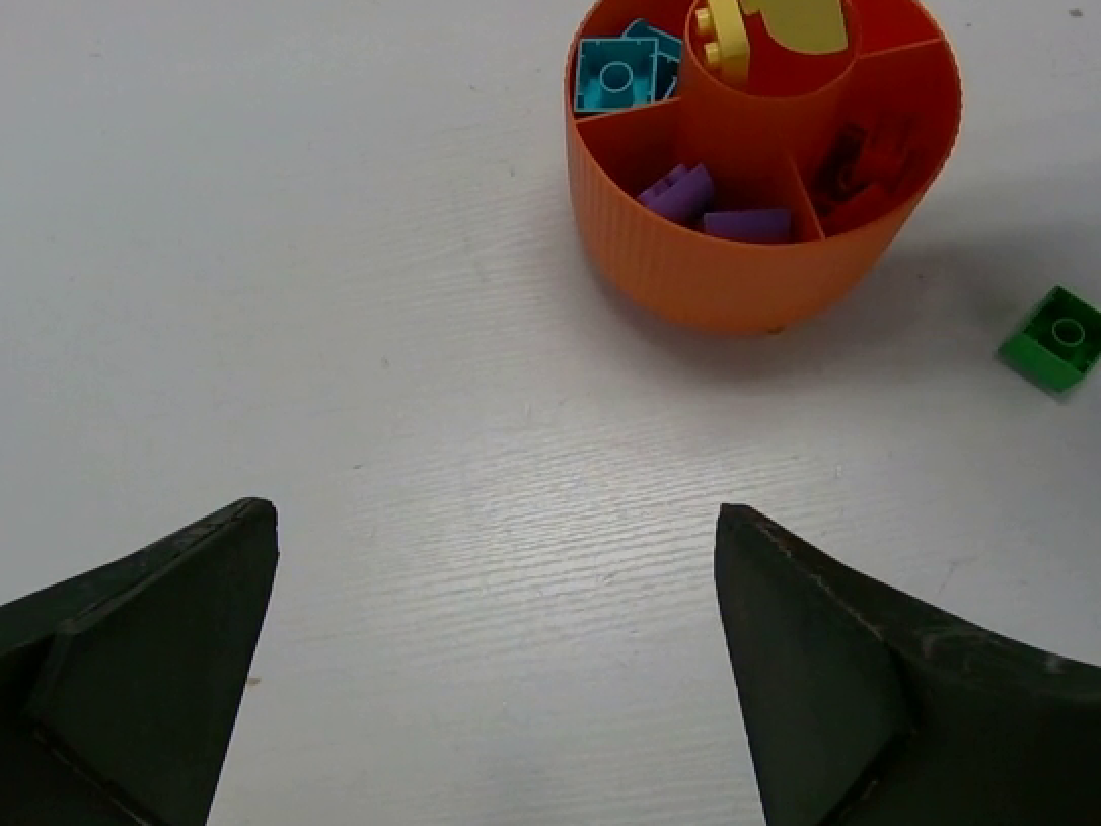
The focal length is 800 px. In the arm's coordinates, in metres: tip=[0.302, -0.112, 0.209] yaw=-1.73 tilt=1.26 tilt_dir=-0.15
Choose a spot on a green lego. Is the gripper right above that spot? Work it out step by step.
Green lego: pixel (1065, 337)
Spot straight below the gripper: (528, 643)
Offset right in the picture ≈ 0.238 m
Offset up in the picture ≈ 0.127 m
Picture right, in the arm's axes = (cos(yaw), sin(yaw)) = (cos(-1.73), sin(-1.73)) = (-0.159, -0.987)
Picture up, in the arm's axes = (-sin(yaw), cos(yaw)) = (0.987, -0.159)
Move = offset right · picture right + offset up · picture up = 0.238 · (-0.159, -0.987) + 0.127 · (0.987, -0.159) = (0.088, -0.255) m
Target = tip + move = (0.302, -0.112) + (0.088, -0.255) = (0.390, -0.367) m
Distance to move = √(0.088² + (-0.255)²) = 0.270 m
Lined up (within 0.02 m)? 0.270 ≥ 0.02, so no
